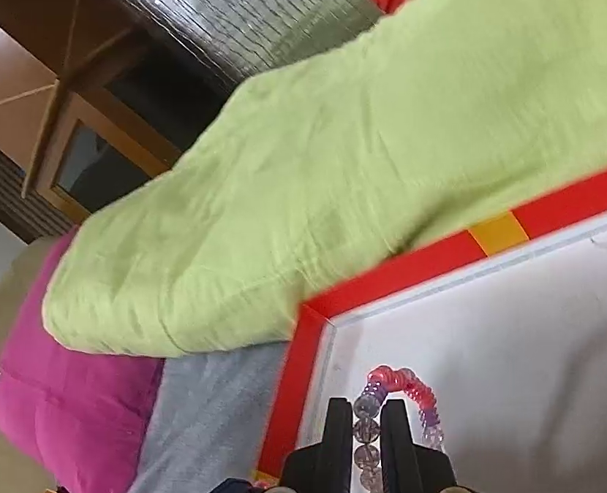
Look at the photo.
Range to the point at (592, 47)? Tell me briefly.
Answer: Looks like 0.182 m.
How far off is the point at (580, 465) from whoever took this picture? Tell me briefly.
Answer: It's 0.121 m away.
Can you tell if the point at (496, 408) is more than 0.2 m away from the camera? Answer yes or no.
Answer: no
